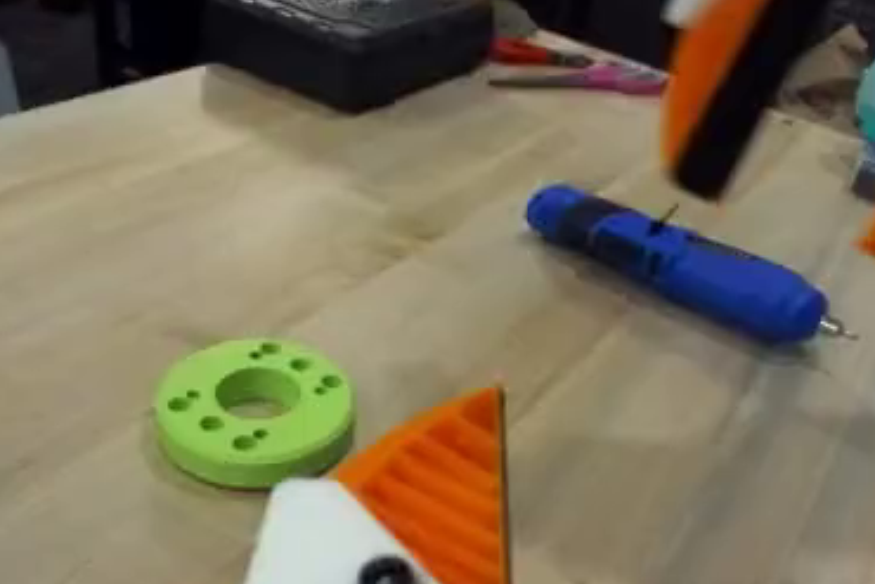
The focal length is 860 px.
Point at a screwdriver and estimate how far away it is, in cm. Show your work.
Pixel: (682, 261)
Opposite edges: (528, 207), (842, 333)
Apparent size = √((842 - 528)² + (333 - 207)²) = 338 px
Physical size ≈ 22.4 cm
Depth = focal length · physical size / apparent size = 860 · 22.4 / 338 = 57.0 cm
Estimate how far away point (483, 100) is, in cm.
80.0
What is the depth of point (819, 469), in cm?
45.3
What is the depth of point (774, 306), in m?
0.52
